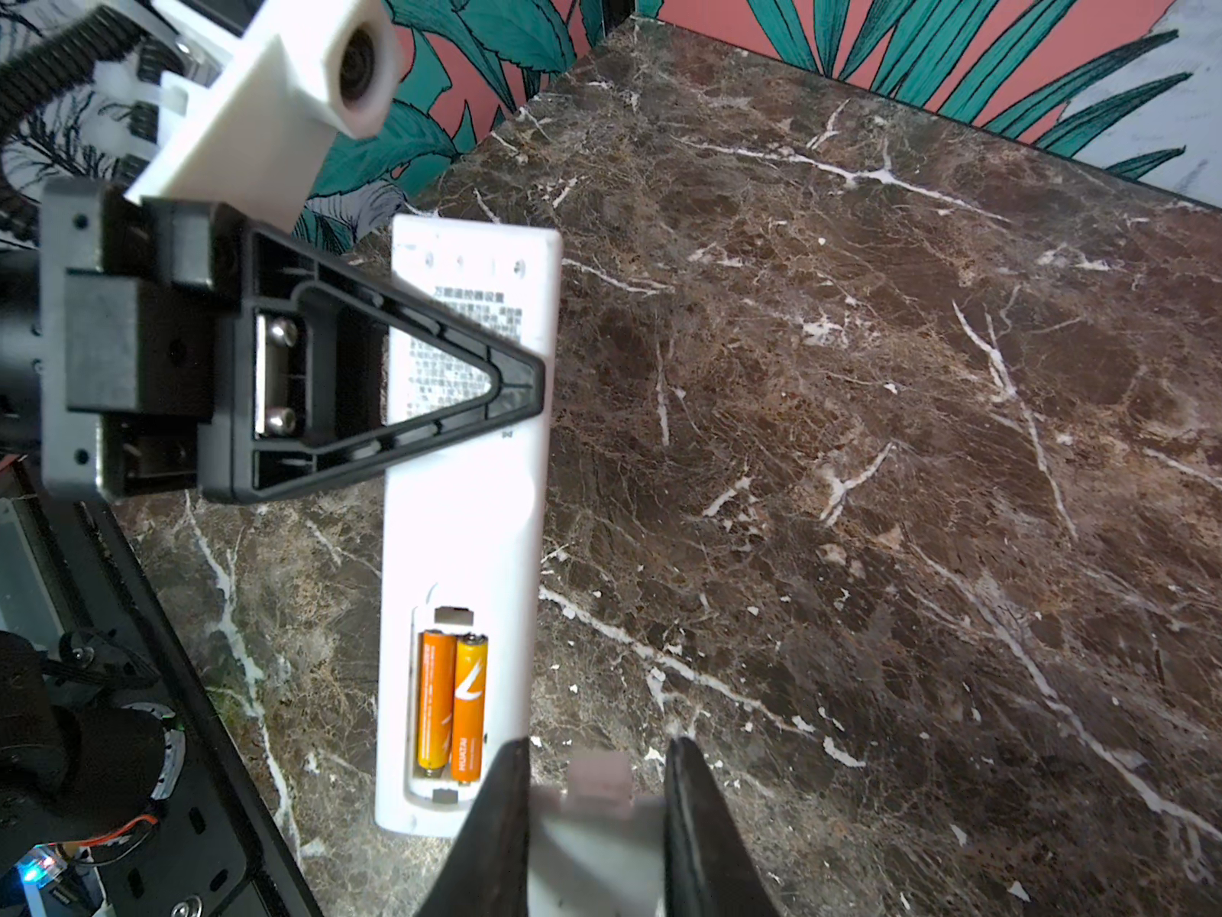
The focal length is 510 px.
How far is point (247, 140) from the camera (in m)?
0.142
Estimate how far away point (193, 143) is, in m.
0.130
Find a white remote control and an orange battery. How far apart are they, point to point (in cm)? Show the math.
White remote control: at (468, 494), depth ≈ 15.4 cm
Orange battery: at (468, 743), depth ≈ 16.0 cm
Difference across the image ≈ 7.2 cm
Depth difference = 16.0 - 15.4 = 0.6 cm
Total distance = √(difference across the image² + depth difference²) = √(7.2² + 0.6²) = 7.2 cm
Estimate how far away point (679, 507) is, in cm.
34.1
